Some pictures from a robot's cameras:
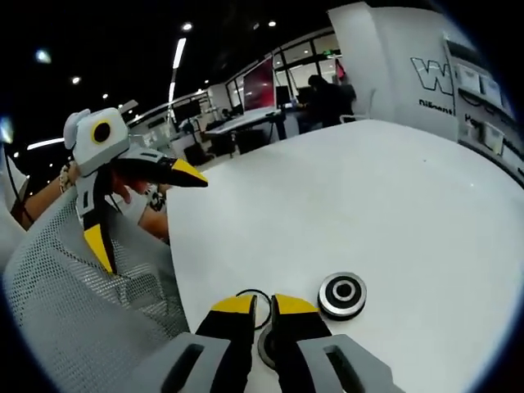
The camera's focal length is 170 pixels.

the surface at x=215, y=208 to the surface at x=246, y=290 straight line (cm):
18.4
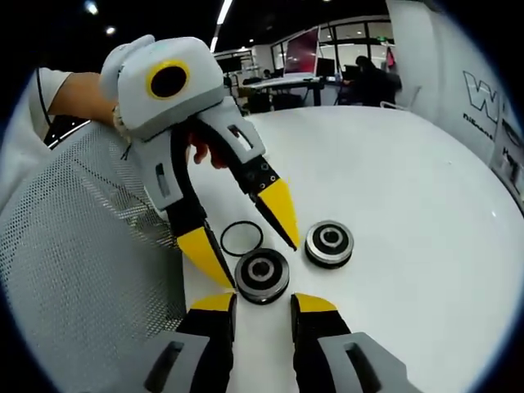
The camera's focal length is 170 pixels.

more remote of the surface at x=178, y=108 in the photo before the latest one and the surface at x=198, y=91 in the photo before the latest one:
surface at x=198, y=91 in the photo before the latest one
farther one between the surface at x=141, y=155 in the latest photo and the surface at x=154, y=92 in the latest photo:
surface at x=141, y=155 in the latest photo
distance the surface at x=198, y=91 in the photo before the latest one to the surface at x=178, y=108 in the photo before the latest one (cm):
186.0
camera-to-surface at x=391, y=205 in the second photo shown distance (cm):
17.4
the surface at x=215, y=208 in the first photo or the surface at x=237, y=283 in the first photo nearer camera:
surface at x=237, y=283 in the first photo
